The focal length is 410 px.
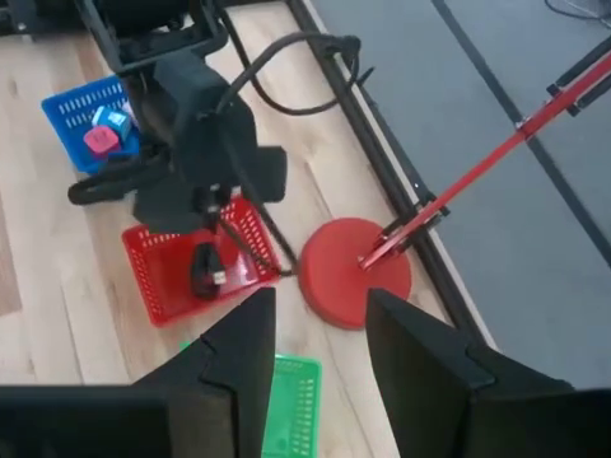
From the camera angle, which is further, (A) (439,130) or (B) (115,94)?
(A) (439,130)

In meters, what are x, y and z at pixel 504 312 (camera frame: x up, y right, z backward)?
(-0.312, 0.743, -1.580)

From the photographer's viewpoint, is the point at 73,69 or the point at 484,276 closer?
the point at 73,69

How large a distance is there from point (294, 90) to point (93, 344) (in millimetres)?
463

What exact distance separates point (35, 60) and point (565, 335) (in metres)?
1.833

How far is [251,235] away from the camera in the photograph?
51.1 centimetres

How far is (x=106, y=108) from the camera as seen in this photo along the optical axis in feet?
1.749

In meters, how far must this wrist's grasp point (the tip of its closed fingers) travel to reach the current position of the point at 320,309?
0.412

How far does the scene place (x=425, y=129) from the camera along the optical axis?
1852mm

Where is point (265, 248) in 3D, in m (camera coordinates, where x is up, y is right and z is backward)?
(-0.024, -0.050, -0.507)

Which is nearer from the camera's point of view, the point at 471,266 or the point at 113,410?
the point at 113,410

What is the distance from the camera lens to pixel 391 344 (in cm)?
8.8

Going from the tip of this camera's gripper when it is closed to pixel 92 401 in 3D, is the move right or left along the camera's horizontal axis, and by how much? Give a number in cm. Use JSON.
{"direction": "left", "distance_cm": 2.3}

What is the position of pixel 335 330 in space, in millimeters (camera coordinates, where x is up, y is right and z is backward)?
(-127, 37, -522)

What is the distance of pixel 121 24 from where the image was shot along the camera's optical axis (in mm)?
261

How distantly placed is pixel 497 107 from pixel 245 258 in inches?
74.30

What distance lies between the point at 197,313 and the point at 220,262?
65mm

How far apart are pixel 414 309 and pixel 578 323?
1.887m

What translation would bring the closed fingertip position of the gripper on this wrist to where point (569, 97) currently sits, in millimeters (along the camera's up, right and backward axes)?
(137, 231, -270)

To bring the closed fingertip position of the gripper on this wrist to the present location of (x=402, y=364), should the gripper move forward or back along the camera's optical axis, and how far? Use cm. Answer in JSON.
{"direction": "back", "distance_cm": 2.7}

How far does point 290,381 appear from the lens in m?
0.479

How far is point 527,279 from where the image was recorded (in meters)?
1.662

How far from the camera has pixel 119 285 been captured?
1.568 feet

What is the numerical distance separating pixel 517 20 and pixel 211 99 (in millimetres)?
2609

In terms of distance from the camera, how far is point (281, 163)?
382mm

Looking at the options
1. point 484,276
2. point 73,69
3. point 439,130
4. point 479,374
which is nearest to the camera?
point 479,374

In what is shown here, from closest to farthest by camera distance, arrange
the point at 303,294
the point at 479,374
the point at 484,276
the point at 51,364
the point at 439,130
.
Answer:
the point at 479,374, the point at 51,364, the point at 303,294, the point at 484,276, the point at 439,130
